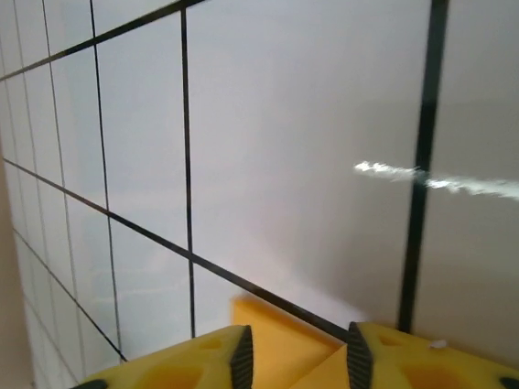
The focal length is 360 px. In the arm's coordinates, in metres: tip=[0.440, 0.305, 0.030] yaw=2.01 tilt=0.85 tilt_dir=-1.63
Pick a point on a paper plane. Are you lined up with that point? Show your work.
Paper plane: at (275, 319)
Going straight down, the gripper lands at: (334, 325)
Offset right in the picture ≈ -0.024 m
Offset up in the picture ≈ -0.004 m
Picture right, in the arm's axes = (cos(yaw), sin(yaw)) = (cos(2.01), sin(2.01)) = (-0.425, 0.905)
Picture up, in the arm's axes = (-sin(yaw), cos(yaw)) = (-0.905, -0.425)
Move = offset right × picture right + offset up × picture up = -0.024 × (-0.425, 0.905) + (-0.004) × (-0.905, -0.425) = (0.014, -0.020) m
Target = tip + move = (0.440, 0.305) + (0.014, -0.020) = (0.454, 0.285) m
Distance to move = √(0.014² + (-0.020)²) = 0.024 m
Lined up (within 0.02 m)? 0.024 ≥ 0.02, so no
